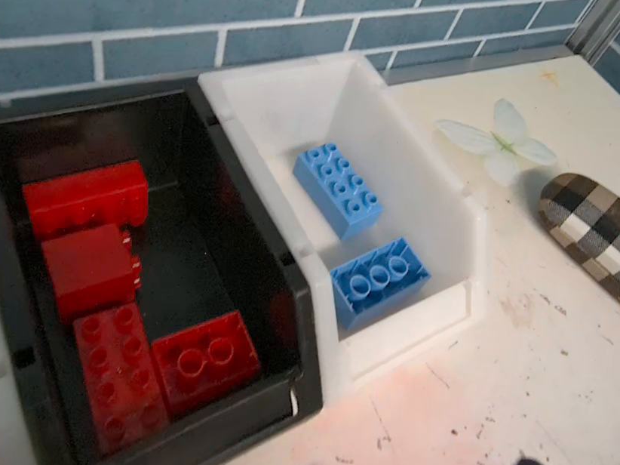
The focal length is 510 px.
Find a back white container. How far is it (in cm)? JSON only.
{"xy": [287, 106], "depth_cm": 34.8}
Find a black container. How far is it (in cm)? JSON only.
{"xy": [212, 248], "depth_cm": 31.3}
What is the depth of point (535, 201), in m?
0.428
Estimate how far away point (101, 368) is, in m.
0.240
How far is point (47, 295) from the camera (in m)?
0.274
